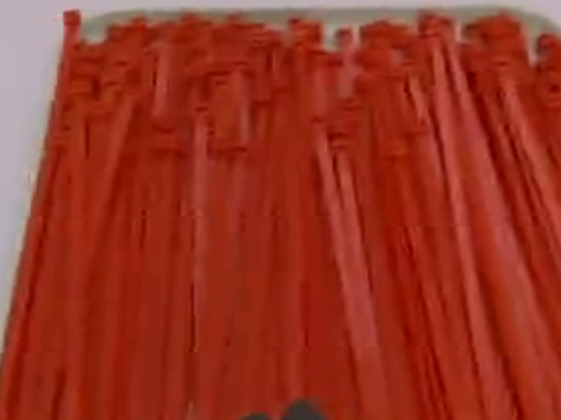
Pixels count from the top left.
distance from camera to the point at (413, 49): 41 centimeters.
sensor-to-point at (80, 43) distance: 40 centimeters.
viewer distance to the point at (280, 215): 33 centimeters.
the point at (341, 41) minus the point at (427, 386) depth: 13 centimeters.
est. distance the point at (427, 386) to the point at (80, 43): 24 centimeters.
depth at the point at (290, 251): 32 centimeters.
